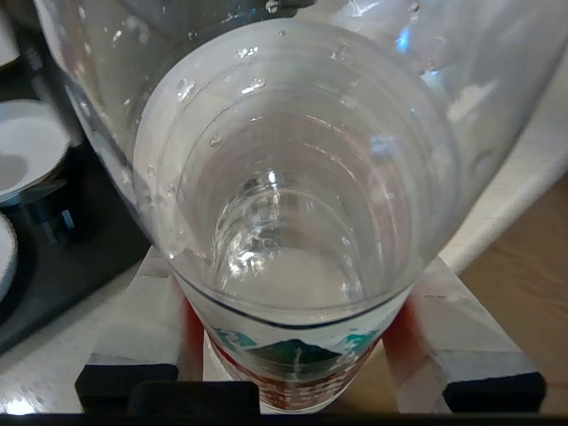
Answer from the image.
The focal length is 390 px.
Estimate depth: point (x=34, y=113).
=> 13.5 inches
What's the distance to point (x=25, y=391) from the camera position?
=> 9.2 inches
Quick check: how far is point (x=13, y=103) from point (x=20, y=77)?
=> 2.2 inches
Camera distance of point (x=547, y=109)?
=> 14.7 inches
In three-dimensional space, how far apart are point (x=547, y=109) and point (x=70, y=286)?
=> 17.1 inches
